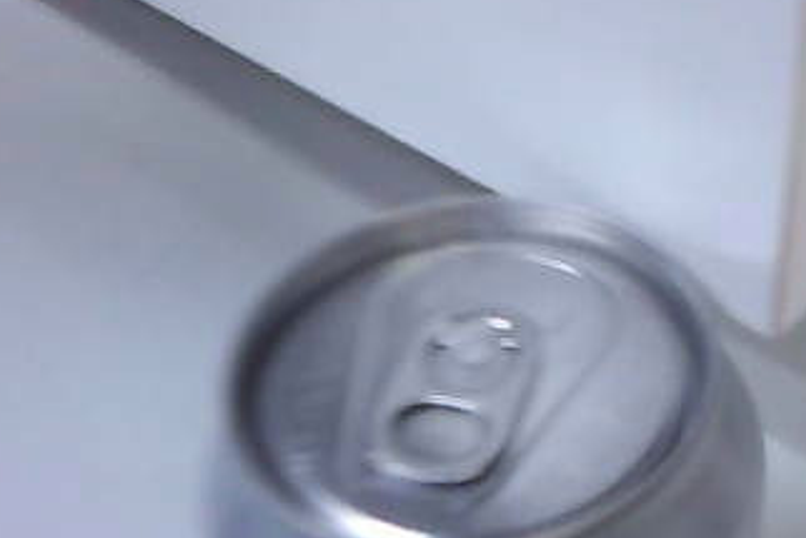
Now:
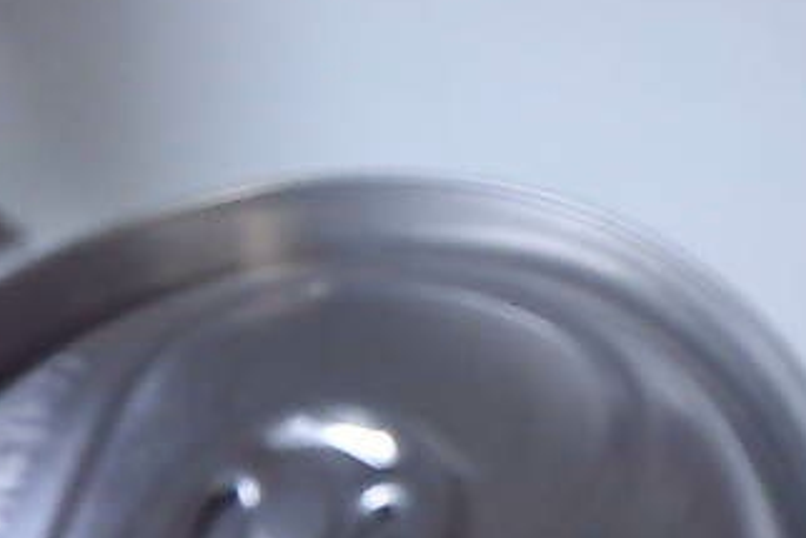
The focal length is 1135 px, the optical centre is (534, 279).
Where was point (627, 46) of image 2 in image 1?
out of view
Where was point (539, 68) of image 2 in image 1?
out of view
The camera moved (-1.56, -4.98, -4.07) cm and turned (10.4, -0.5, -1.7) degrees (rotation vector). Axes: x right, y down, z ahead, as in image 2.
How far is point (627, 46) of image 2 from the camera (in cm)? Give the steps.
Same point in image 1: out of view, so can't triangulate
Estimated depth ≈ 13.5 cm
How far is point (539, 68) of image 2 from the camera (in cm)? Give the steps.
Same point in image 1: out of view, so can't triangulate
Estimated depth ≈ 14.8 cm
